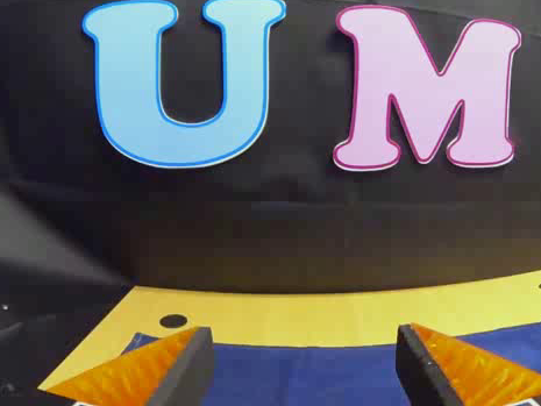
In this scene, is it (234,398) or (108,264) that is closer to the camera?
(234,398)

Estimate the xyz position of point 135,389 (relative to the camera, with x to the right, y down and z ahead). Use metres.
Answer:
(-0.045, 0.070, 0.102)

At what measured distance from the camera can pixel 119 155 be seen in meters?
0.675

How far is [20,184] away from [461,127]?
936 millimetres

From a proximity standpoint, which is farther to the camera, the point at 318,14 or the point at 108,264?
the point at 108,264

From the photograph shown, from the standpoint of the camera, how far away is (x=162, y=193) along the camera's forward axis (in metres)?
0.710

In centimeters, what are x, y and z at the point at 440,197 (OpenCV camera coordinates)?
(34.3, -0.7, 69.9)

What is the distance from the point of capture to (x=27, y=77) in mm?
617

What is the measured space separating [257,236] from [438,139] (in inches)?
16.29

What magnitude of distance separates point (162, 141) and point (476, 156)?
0.604m

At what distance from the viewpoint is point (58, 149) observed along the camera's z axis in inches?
26.42

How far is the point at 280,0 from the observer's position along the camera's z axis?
55.8cm

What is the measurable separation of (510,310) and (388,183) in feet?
1.429

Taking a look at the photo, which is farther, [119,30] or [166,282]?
[166,282]

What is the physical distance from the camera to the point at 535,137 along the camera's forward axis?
645 millimetres

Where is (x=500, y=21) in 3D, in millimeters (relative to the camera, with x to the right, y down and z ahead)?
(460, -405, 557)

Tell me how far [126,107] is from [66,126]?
15.0cm

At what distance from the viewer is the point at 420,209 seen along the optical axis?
71.2cm

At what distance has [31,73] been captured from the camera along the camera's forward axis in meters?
0.614

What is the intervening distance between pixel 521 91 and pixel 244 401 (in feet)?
2.740

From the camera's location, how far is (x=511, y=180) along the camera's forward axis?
68.3cm
